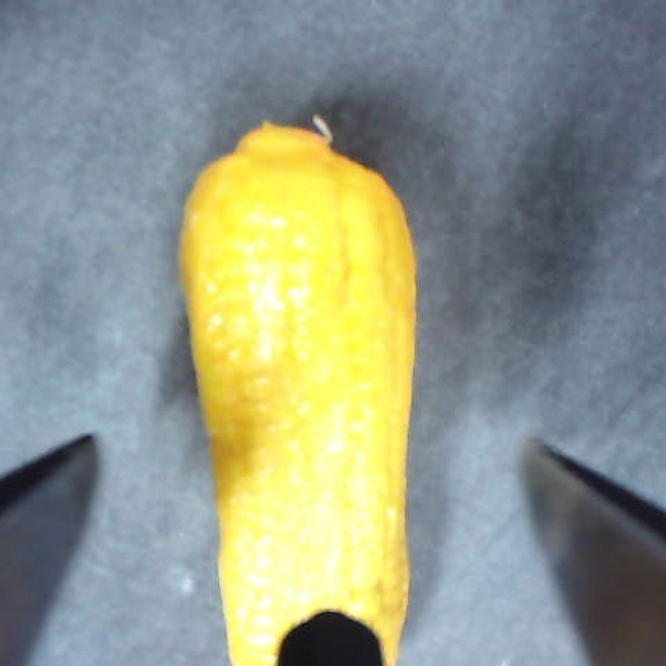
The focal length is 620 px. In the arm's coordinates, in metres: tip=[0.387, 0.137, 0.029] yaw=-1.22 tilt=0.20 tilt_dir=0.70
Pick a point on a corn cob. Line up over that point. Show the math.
Corn cob: at (304, 403)
Spot straight below the gripper: (321, 451)
Offset right in the picture ≈ -0.002 m
Offset up in the picture ≈ 0.019 m
Picture right, in the arm's axes = (cos(yaw), sin(yaw)) = (cos(-1.22), sin(-1.22)) = (0.344, -0.939)
Picture up, in the arm's axes = (-sin(yaw), cos(yaw)) = (0.939, 0.344)
Move = offset right · picture right + offset up · picture up = -0.002 · (0.344, -0.939) + 0.019 · (0.939, 0.344) = (0.017, 0.008) m
New position = tip + move = (0.387, 0.137) + (0.017, 0.008) = (0.404, 0.145) m
Length of the move = √(0.017² + 0.008²) = 0.019 m
Lined up to begin with (within 0.02 m)? 0.019 < 0.02, so yes
